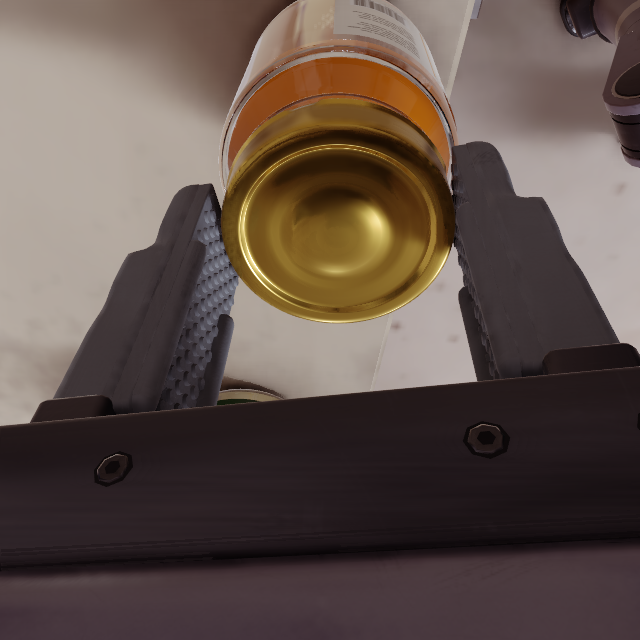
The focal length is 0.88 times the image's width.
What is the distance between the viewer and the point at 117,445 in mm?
70

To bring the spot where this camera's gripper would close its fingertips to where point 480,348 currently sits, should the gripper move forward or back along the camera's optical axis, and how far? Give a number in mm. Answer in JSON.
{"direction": "back", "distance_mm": 35}

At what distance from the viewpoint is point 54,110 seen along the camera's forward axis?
23.9 centimetres

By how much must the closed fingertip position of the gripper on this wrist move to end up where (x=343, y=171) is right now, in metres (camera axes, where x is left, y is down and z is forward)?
(-0.001, -0.006, -0.019)

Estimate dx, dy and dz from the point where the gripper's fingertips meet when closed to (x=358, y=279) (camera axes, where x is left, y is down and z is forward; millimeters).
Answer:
(-6, 18, 2)

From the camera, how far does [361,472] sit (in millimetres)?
61

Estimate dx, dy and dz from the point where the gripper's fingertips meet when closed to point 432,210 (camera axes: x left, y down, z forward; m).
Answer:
(-0.023, 0.002, -0.014)

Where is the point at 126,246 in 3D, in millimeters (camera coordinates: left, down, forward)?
(97, -37, 284)

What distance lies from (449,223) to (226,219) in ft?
0.181

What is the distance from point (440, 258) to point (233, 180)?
2.19 inches

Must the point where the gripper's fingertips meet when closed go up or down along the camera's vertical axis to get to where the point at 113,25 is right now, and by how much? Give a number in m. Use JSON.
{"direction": "up", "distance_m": 0.084}

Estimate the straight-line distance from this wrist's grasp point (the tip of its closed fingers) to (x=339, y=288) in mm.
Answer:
21

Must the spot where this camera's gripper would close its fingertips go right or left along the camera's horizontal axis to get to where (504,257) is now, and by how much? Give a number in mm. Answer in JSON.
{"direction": "right", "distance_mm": 28}

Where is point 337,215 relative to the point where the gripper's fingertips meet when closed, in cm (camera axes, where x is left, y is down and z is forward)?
(0.0, 0.3, -1.2)

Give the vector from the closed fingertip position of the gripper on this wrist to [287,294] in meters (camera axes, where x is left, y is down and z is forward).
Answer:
(0.014, 0.022, 0.006)

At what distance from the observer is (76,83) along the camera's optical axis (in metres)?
0.231

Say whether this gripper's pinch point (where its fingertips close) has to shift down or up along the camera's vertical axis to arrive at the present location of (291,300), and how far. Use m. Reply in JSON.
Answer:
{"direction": "down", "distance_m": 0.023}

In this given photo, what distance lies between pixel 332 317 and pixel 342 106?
2.25 inches

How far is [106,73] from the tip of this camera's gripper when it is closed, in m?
0.139

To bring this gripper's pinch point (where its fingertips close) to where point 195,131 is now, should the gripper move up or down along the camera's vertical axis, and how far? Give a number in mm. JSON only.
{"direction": "up", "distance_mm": 52}
